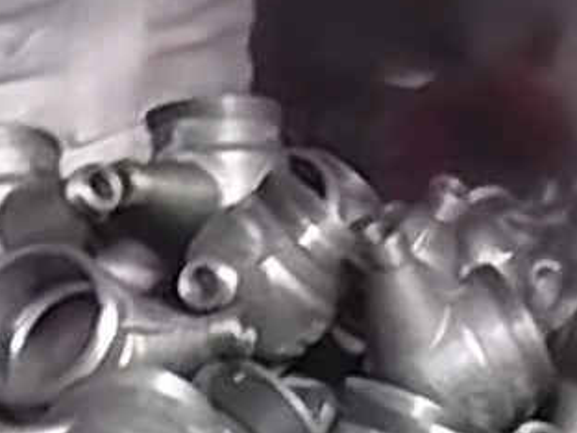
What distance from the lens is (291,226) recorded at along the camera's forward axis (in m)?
0.721

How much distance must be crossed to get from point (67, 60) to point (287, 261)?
64.6cm

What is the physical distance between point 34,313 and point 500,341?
22.8cm

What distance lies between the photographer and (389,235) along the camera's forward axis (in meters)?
0.698

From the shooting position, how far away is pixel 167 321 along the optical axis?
0.694 meters

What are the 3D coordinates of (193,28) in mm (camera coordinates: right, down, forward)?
(-91, -179, 1403)

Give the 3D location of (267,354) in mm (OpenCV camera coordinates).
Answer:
(-11, 70, 742)

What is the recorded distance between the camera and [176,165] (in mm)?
779

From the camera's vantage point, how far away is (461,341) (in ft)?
2.308

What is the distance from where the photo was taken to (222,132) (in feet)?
2.574

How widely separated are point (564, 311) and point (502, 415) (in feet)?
0.363

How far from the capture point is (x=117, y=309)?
68.2 cm

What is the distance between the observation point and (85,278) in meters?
0.692

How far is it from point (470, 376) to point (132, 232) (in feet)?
0.733

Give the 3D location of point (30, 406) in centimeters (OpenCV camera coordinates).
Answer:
(-12.0, 8.8, 68.0)

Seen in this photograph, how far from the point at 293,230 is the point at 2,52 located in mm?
636

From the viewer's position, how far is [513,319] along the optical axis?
0.713m
